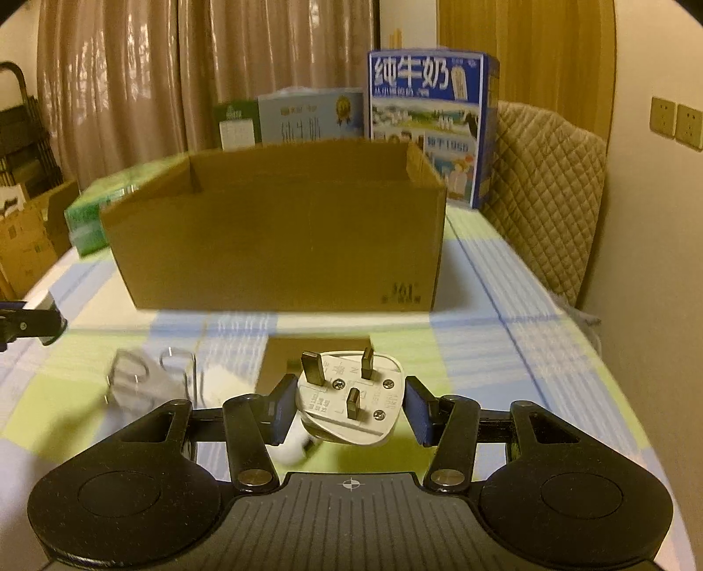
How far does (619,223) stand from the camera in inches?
23.91

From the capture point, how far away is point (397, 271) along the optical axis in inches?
11.18

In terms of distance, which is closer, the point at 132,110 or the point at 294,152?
the point at 294,152

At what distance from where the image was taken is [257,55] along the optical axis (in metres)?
1.08

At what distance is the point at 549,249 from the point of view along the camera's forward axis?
67.3cm

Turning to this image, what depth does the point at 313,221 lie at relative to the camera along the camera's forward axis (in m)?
0.26

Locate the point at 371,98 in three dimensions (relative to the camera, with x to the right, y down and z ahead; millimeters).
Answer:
(37, -379, 520)

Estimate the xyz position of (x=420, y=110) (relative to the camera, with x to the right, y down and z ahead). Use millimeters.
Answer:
(118, -331, 482)

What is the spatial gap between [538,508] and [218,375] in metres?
0.24

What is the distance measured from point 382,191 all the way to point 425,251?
0.07 meters

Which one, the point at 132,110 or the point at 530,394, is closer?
the point at 530,394

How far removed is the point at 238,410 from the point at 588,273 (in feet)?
3.23

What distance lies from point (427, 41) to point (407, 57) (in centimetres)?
19.8

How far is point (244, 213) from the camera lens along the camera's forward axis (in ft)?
0.82

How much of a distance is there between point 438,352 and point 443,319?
0.04 meters

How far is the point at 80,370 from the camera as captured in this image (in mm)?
249

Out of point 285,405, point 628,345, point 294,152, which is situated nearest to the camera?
point 285,405

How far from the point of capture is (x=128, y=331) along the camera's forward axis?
300mm

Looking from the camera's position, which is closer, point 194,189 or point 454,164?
point 194,189

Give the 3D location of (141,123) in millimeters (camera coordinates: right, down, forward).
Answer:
(-1003, -864, 1154)

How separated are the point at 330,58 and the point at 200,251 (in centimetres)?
128.6

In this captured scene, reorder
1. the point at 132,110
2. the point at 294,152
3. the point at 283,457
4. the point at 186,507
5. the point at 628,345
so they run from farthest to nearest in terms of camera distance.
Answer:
1. the point at 132,110
2. the point at 628,345
3. the point at 294,152
4. the point at 283,457
5. the point at 186,507

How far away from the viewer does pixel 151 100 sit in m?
1.11
